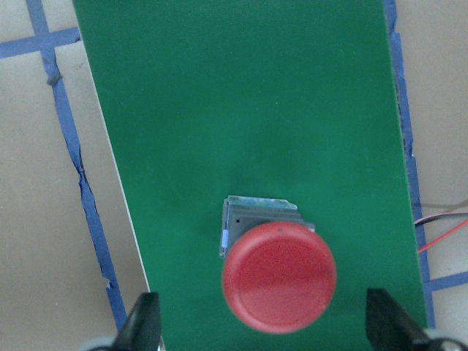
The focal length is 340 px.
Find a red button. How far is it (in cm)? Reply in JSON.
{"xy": [278, 270], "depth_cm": 13.4}
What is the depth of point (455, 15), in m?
0.24
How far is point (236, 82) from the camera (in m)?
0.17
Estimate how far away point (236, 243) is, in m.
0.14
